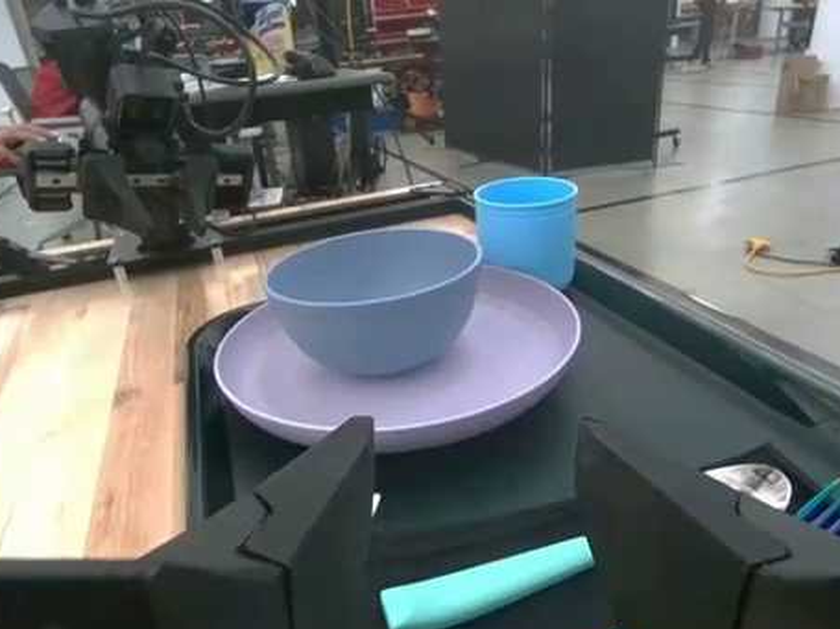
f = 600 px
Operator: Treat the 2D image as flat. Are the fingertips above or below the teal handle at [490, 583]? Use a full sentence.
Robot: The fingertips appear above the teal handle at [490, 583] in the 2D image.
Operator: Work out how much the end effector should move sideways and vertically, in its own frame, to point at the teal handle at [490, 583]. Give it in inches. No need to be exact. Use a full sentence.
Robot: The alignment correction needed for the teal handle at [490, 583] in the gripper's frame is 1 inch to the right and 5 inches down.
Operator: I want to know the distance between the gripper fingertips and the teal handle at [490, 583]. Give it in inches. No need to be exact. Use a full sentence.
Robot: The teal handle at [490, 583] lies roughly 7 inches from the fingertips.
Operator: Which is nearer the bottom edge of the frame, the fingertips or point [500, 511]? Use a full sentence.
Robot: Point [500, 511] is nearer the bottom of the frame than the fingertips.
